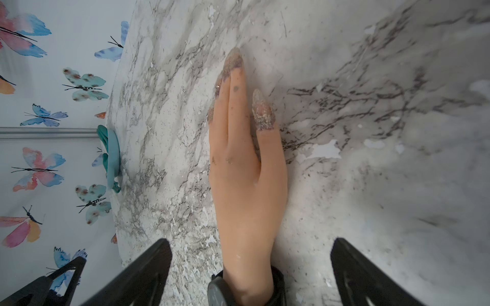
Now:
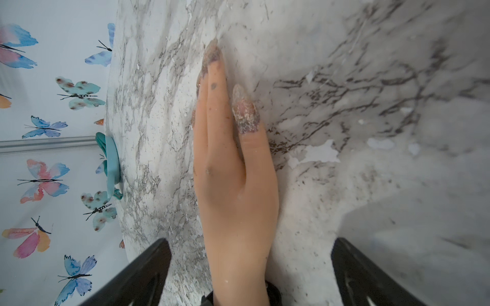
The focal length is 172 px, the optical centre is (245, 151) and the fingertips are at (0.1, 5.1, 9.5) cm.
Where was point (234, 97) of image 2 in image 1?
[254, 99]
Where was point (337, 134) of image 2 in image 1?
[340, 135]
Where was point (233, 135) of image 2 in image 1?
[250, 132]
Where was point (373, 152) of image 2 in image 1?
[368, 150]
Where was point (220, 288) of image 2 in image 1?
[232, 263]
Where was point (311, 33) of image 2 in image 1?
[322, 52]
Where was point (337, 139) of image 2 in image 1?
[339, 139]
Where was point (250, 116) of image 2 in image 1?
[268, 116]
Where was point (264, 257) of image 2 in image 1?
[272, 239]
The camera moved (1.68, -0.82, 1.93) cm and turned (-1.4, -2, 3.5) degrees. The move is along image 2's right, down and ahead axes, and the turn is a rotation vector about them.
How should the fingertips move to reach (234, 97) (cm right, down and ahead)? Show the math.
Same point in image 1: (254, 99)
Lens distortion: small
Without the rotation = (254, 99) rotated by (1.4, 2, -3.5) degrees = (257, 94)
Parallax in x = 257 - 234 = 23 px
Pixels from centre = 257 - 245 = 12 px
Depth = (focal length × move right - pixels from centre × move ahead) / parallax = (172 × 1.68 - 12 × 1.93) / 23 = (288.96 - 23.16) / 23 = 265.8 / 23 = 11.6 cm
Right of the camera ≈ -0.8 cm
Down from the camera ≈ -3.4 cm
From the fingertips = (right, down, depth) - fingertips = (-0.8, -3.4, 11.6) - (0.1, 5.1, 9.5) = (-0.9, -8.5, 2.1) cm
Between the fingers? no
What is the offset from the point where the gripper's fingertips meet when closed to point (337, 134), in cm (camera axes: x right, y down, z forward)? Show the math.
Same point in image 1: (340, 135)
Lens distortion: small
Without the rotation = (340, 135) rotated by (1.4, 2, -3.5) degrees = (347, 124)
Parallax in x = 347 - 337 = 10 px
Pixels from centre = 347 - 245 = 102 px
Depth = (focal length × move right - pixels from centre × move ahead) / parallax = (172 × 1.68 - 102 × 1.93) / 10 = (288.96 - 196.86) / 10 = 92.1 / 10 = 9.2 cm
Right of the camera = (x - centre x) × depth / focal length = (337 - 245) × 9.2 / 172 = 4.9 cm
Down from the camera = (y - centre y) × depth / focal length = (134 - 151) × 9.2 / 172 = -0.9 cm
From the fingertips = (right, down, depth) - fingertips = (4.9, -0.9, 9.2) - (0.1, 5.1, 9.5) = (4.8, -6.0, -0.3) cm
Between the fingers? no
